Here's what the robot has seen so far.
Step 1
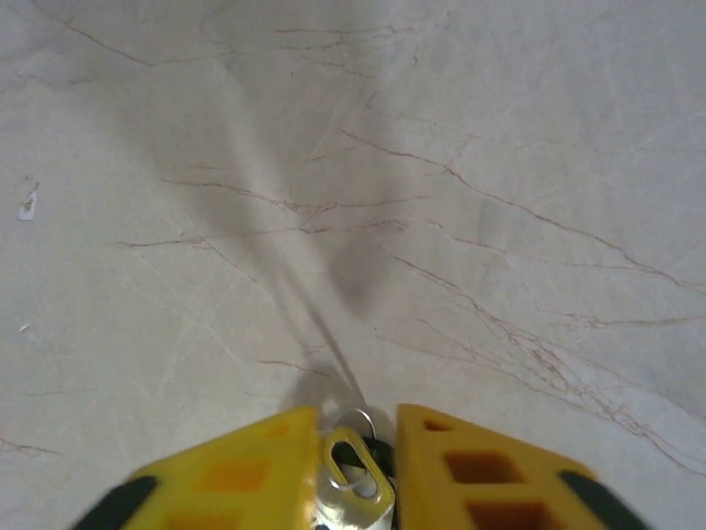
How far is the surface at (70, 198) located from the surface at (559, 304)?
0.133 m.

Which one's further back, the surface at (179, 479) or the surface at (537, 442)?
The surface at (537, 442).

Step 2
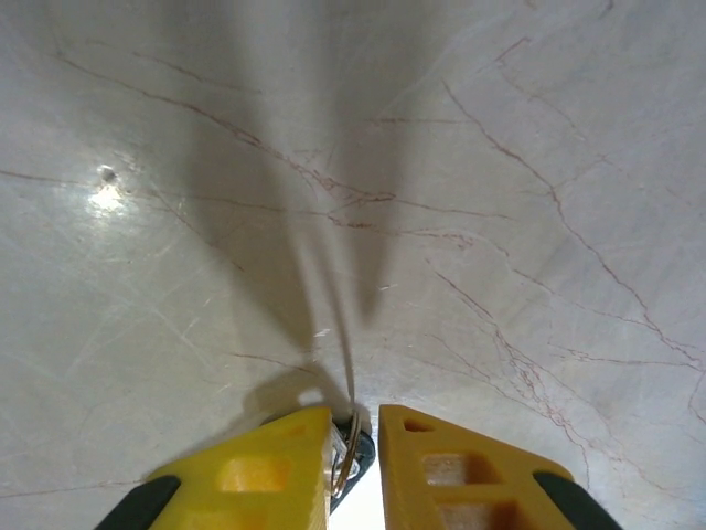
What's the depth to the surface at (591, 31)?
0.060 m.

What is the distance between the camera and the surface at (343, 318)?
0.084 m.

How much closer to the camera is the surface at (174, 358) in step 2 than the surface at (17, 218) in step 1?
0.042 m.

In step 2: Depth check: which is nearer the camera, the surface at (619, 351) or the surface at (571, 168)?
The surface at (571, 168).

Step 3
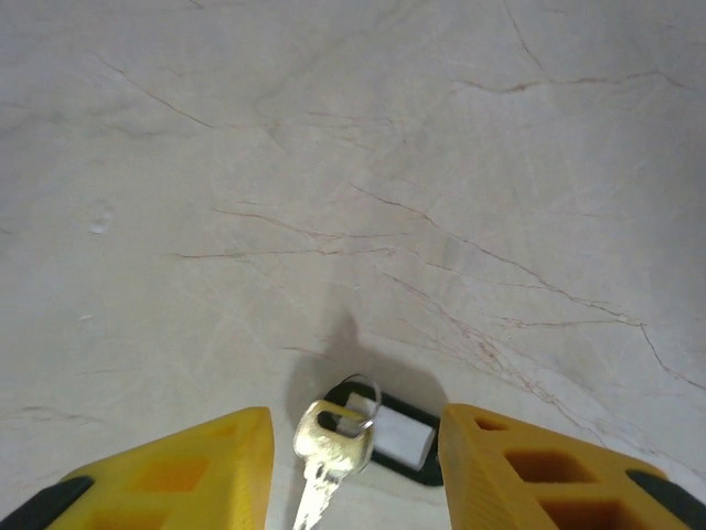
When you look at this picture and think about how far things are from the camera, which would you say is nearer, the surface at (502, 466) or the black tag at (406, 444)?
The surface at (502, 466).

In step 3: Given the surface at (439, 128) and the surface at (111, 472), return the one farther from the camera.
The surface at (439, 128).

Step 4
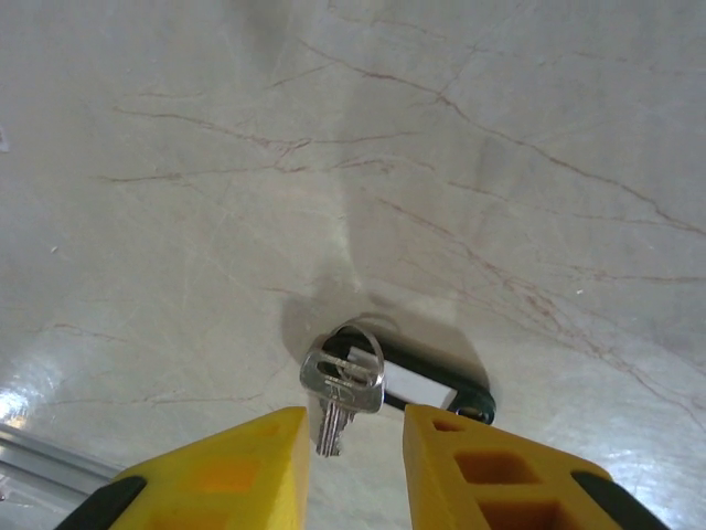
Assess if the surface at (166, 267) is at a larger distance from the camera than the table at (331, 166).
Yes.

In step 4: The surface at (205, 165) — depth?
0.102 m.

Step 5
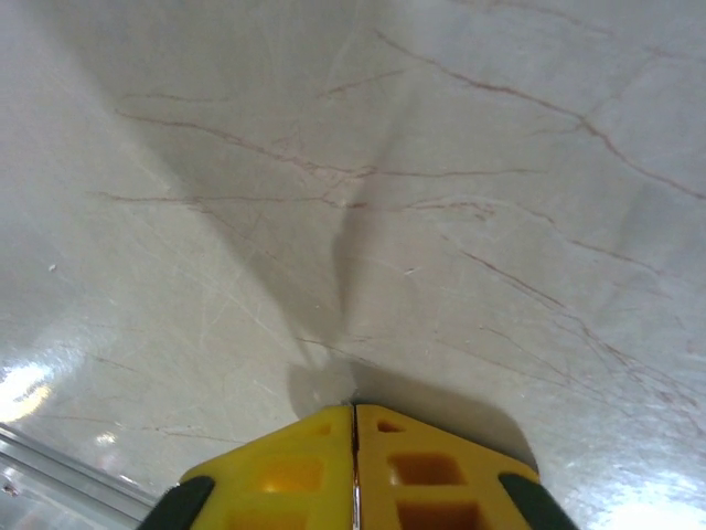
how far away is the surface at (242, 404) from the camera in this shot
0.119 m.

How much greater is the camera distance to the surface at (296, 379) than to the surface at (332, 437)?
0.028 m.

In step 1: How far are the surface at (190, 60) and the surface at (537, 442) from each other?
0.129 m.

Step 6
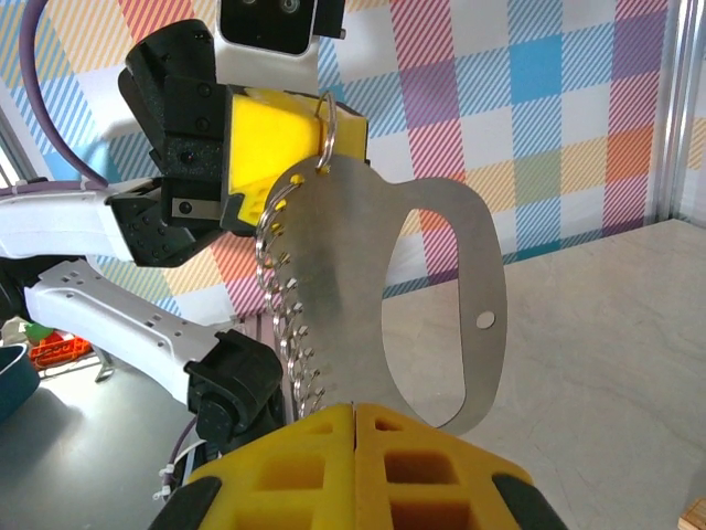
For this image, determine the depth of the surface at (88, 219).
0.346 m.

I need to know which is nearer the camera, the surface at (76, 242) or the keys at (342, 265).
The keys at (342, 265).

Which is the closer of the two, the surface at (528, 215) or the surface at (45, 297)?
The surface at (45, 297).

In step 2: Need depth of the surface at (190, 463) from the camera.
0.068 m.

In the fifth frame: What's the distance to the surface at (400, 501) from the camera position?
0.058 m.

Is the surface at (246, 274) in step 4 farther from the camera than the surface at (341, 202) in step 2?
Yes.

